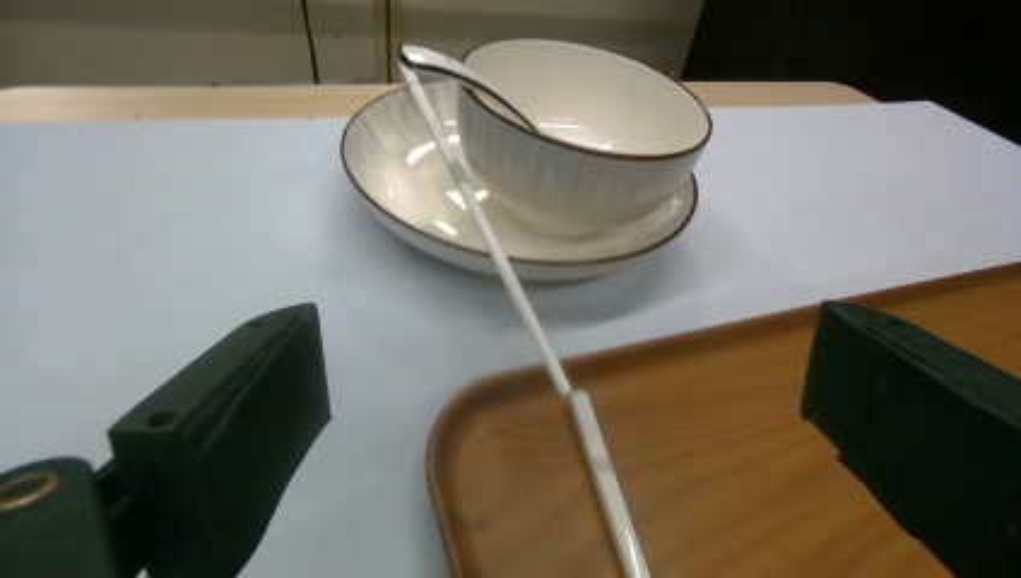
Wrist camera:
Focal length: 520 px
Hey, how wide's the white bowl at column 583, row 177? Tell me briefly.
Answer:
Approximately 0.100 meters.
